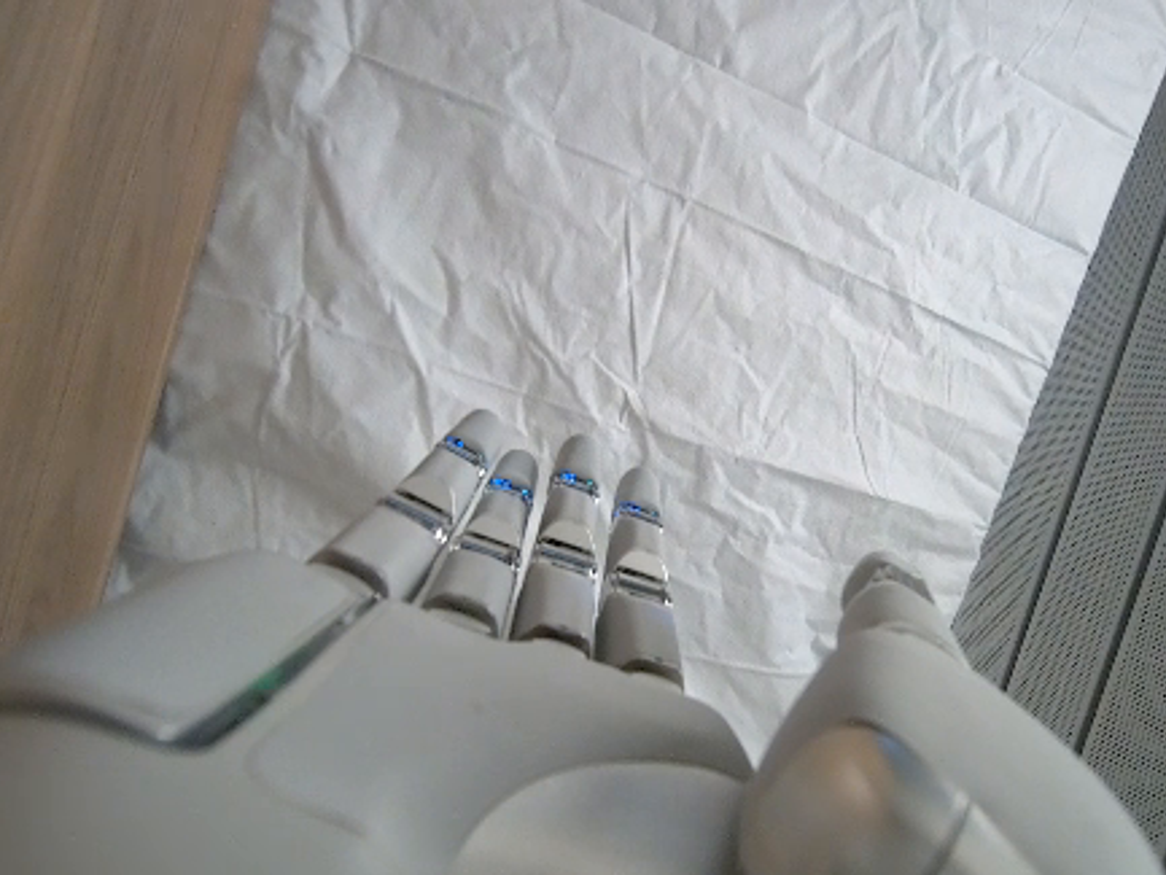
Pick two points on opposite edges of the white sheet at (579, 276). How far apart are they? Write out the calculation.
Real size: about 82.1 cm
Opposite edges: (225, 185), (1034, 393)
Apparent size = sqrt((1034 - 225)^2 + (393 - 185)^2) = 835 px
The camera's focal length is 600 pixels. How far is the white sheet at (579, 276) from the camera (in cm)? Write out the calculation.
Depth = focal length * real size / apparent size = 600 * 82.1 / 835 = 59.0 cm
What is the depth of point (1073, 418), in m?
1.422
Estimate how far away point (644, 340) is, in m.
0.567
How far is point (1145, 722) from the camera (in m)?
1.133
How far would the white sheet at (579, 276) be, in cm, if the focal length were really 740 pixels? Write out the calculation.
Depth = focal length * real size / apparent size = 740 * 82.1 / 835 = 72.8 cm
